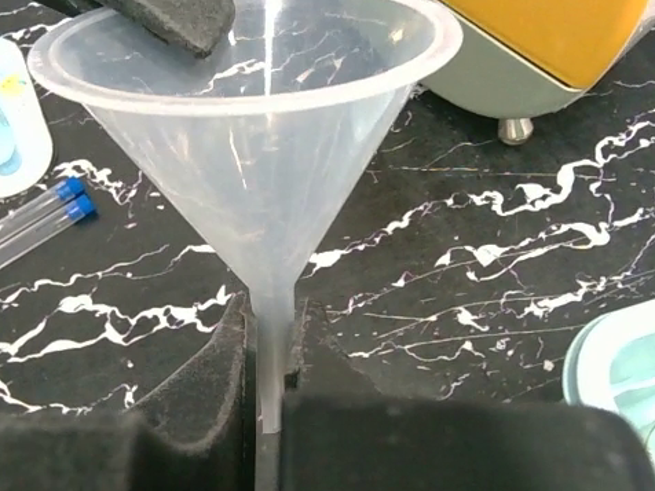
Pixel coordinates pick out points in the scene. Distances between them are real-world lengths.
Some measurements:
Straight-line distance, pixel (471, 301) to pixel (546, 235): 7 cm.
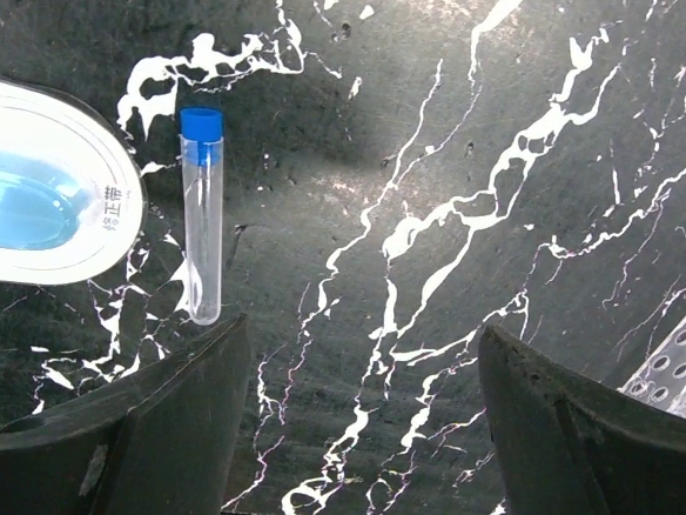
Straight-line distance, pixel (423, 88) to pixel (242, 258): 9 cm.
